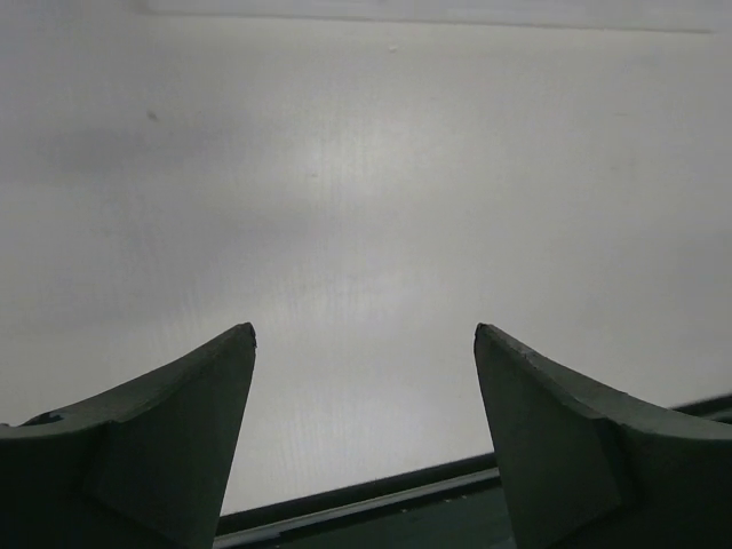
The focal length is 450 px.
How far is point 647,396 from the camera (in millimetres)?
411

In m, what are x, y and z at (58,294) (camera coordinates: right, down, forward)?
(-0.169, 0.007, 0.242)

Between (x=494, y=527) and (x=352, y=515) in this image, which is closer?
(x=352, y=515)

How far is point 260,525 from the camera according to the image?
0.334 metres

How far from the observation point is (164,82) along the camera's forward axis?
0.223 metres

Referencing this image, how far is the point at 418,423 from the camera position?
34.3cm

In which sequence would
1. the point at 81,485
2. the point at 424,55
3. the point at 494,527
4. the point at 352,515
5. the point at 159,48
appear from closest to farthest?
the point at 81,485, the point at 159,48, the point at 424,55, the point at 352,515, the point at 494,527

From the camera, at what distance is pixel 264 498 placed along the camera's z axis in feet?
1.070

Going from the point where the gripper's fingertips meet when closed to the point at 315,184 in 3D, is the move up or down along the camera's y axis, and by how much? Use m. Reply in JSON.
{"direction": "up", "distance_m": 0.073}

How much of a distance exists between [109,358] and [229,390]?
0.182 meters

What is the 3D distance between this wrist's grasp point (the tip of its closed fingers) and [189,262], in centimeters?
14.9

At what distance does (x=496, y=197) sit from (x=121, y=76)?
225 millimetres

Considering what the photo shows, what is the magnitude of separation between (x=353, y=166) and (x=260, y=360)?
0.136 m

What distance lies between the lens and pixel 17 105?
21.0 centimetres

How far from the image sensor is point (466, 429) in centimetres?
36.0

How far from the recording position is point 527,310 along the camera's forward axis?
0.337m

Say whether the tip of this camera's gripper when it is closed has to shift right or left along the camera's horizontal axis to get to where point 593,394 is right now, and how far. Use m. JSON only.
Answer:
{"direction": "right", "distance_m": 0.045}

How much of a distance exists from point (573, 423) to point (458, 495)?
34.5cm

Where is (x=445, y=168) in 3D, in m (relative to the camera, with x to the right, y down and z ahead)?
(0.048, -0.071, 0.280)

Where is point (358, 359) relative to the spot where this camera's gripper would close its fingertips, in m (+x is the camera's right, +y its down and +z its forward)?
(-0.005, 0.036, 0.160)

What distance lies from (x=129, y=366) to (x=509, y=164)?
26.8 cm

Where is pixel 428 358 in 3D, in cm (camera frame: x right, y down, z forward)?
(4.3, 5.6, 32.5)

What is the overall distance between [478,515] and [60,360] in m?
0.345

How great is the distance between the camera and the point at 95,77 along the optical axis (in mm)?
214

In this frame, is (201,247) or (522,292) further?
(522,292)

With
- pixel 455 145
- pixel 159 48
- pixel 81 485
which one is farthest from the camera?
pixel 455 145

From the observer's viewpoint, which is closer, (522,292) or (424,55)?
(424,55)
